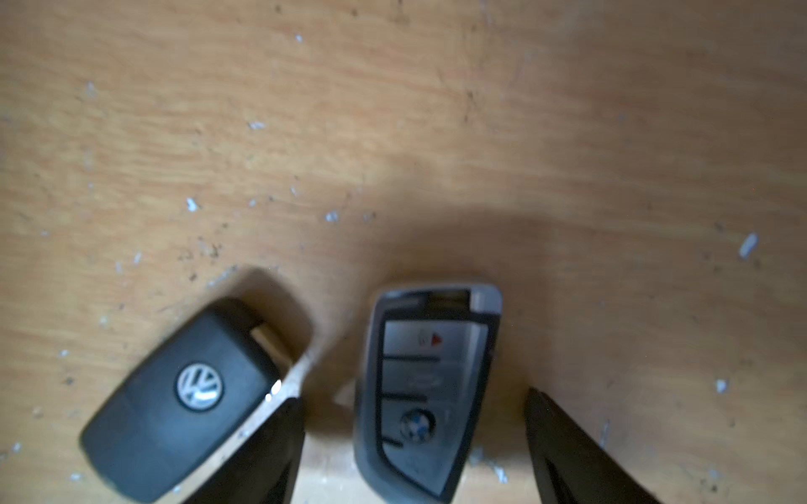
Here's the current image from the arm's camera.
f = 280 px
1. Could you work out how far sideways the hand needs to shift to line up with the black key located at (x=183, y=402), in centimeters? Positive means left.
6.5
